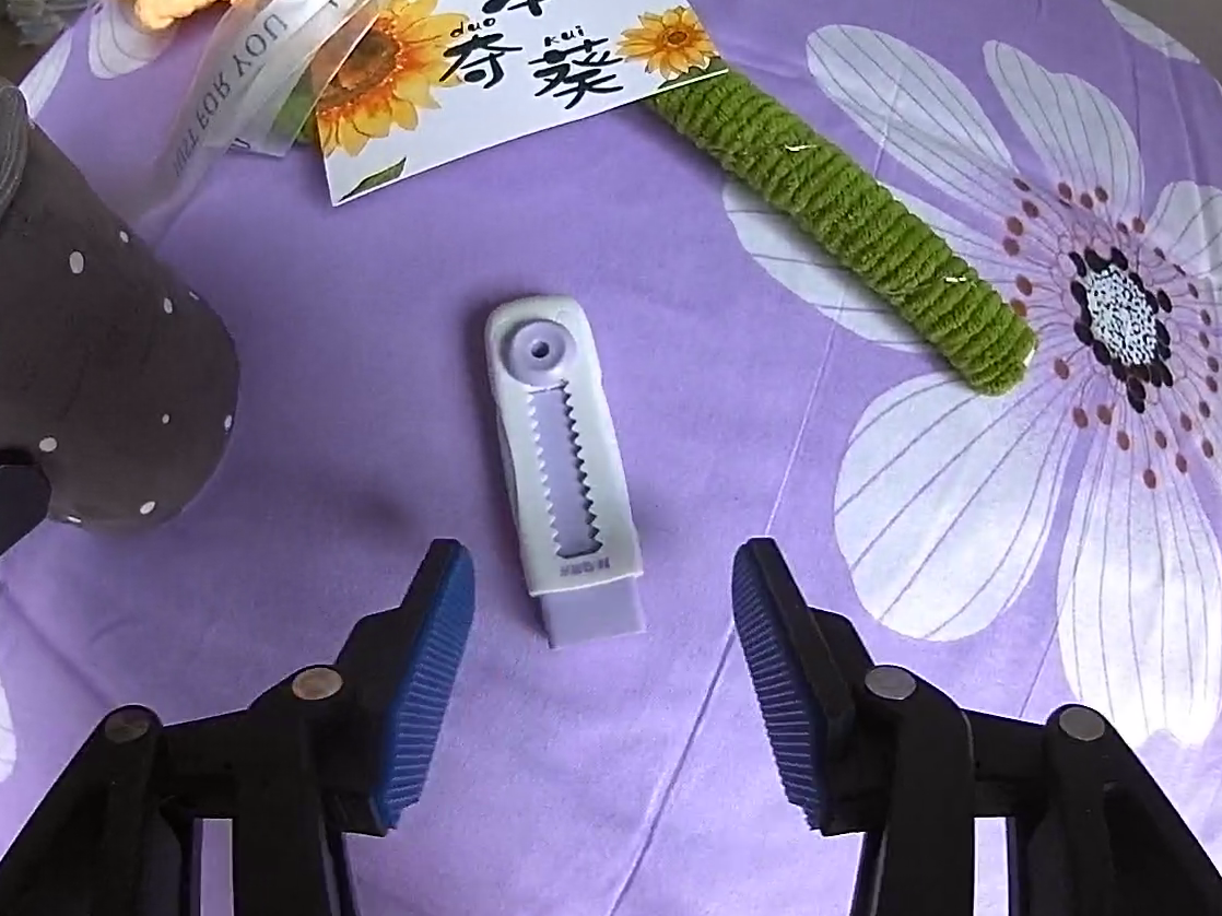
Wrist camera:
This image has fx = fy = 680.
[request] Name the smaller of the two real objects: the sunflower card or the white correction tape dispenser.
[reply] the white correction tape dispenser
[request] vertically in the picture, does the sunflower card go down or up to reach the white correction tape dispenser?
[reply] down
